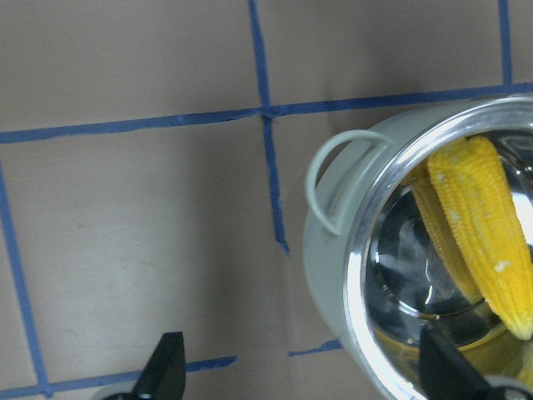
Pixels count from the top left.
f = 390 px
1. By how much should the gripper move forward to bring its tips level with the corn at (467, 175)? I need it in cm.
16.1
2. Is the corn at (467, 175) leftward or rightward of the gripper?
right
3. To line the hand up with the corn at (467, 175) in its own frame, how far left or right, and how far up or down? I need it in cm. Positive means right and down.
14.7, -6.1
